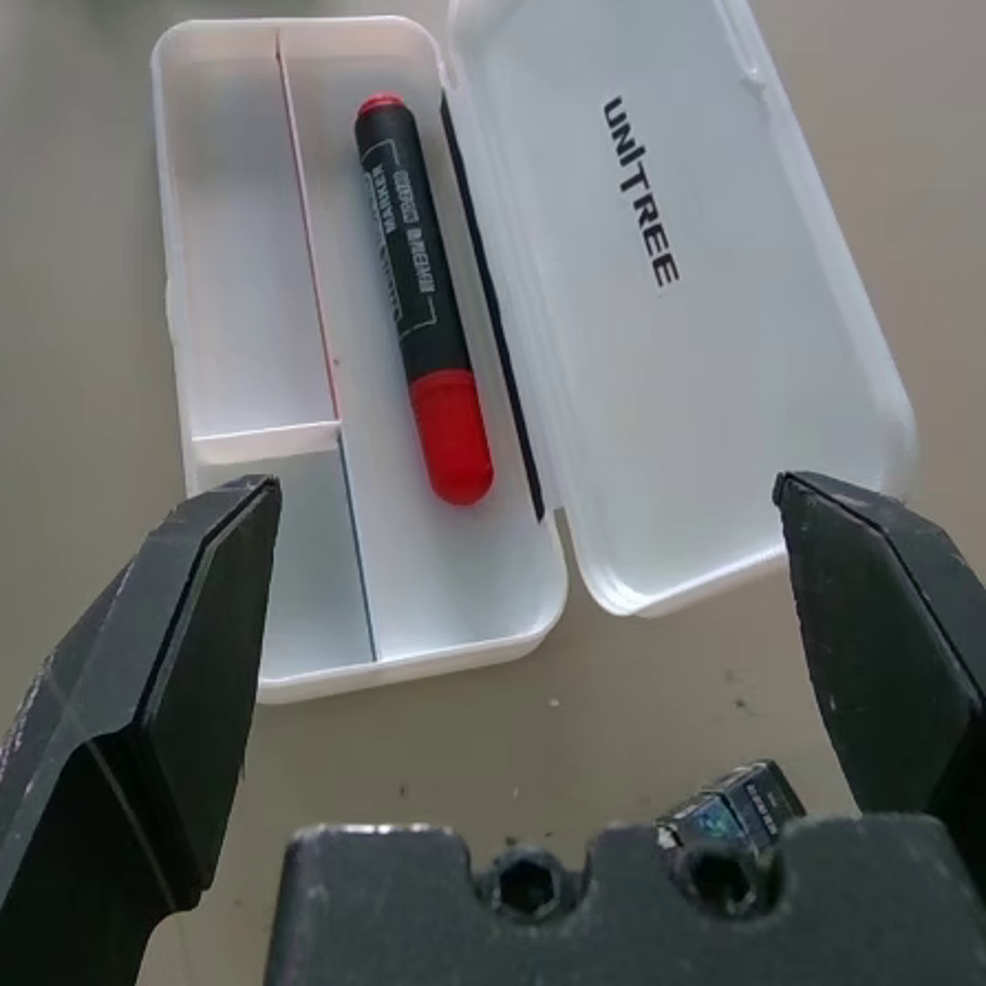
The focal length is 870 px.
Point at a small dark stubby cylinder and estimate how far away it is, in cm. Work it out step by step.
Position in the image: (389, 137)
Endpoints: (390, 307), (453, 294)
Size in pixels = √((453 − 390)² + (307 − 294)²) = 64 px
True size ≈ 1.7 cm
Distance from the camera = focal length × true size ÷ size in pixels = 870 × 1.7 ÷ 64 = 23.1 cm
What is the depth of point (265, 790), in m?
0.195
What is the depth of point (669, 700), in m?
0.214
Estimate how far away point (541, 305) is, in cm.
23.1
